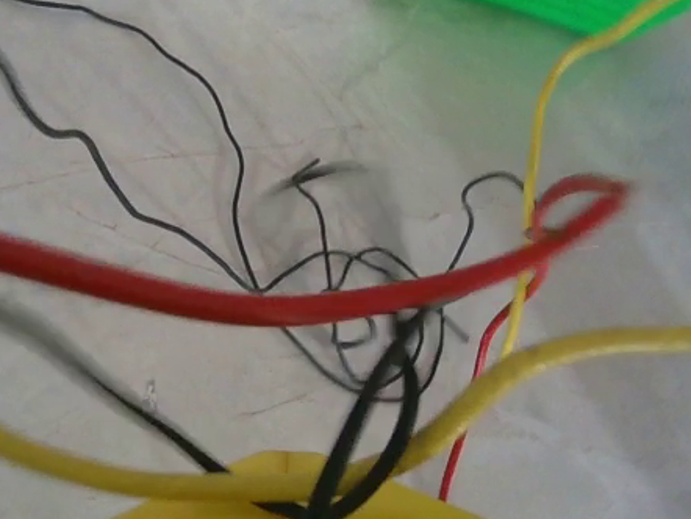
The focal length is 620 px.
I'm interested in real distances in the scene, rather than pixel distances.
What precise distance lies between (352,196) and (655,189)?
245 millimetres

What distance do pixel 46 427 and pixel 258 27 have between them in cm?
19.1

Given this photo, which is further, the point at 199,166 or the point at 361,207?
the point at 361,207

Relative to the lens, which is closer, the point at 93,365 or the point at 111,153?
the point at 93,365

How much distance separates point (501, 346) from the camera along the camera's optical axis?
28.2 cm

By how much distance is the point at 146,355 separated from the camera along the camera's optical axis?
7.57 inches

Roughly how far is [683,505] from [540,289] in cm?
12.2

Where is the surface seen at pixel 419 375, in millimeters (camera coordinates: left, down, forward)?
(-29, 47, 250)

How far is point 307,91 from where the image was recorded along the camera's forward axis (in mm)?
275

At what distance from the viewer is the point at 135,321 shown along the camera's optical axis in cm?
19.4

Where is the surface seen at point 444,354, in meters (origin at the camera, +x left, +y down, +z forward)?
(-0.041, 0.039, 0.262)

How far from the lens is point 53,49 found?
213 millimetres

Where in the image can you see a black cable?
[341, 449]

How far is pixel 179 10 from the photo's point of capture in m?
0.252

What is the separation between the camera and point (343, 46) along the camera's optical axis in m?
0.300

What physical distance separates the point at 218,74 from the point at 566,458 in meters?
0.224

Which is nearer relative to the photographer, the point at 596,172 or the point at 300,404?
the point at 300,404

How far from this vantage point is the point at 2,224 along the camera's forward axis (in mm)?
182
